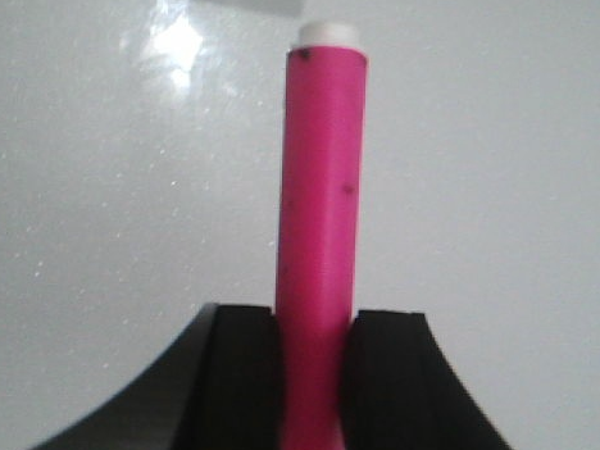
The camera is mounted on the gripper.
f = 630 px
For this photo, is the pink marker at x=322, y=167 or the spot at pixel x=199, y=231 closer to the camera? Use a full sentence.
Of the spot at pixel x=199, y=231 and the pink marker at x=322, y=167, the one nearer the lens is the pink marker at x=322, y=167.

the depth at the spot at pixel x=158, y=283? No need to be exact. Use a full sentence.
Looking through the camera, the spot at pixel x=158, y=283 is about 8 inches away.

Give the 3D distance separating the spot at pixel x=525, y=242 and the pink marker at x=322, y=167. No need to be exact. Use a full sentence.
The spot at pixel x=525, y=242 and the pink marker at x=322, y=167 are 5 inches apart.

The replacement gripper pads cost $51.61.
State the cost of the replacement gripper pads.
The replacement gripper pads cost $51.61.

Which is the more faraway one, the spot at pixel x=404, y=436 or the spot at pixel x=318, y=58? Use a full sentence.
Of the spot at pixel x=404, y=436 and the spot at pixel x=318, y=58, the one farther from the camera is the spot at pixel x=318, y=58.

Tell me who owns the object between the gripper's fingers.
Can't tell from the photo.

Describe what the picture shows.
A bright pink, marker-like stick with a white tip is between two dark gripper fingers above a shiny grey speckled surface.

